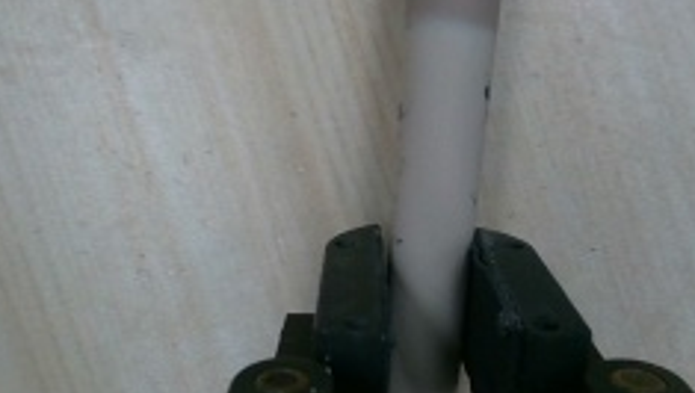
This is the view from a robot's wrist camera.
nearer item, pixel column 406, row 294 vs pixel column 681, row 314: pixel column 406, row 294
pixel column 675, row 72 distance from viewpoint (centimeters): 11.5
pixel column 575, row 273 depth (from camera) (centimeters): 11.4
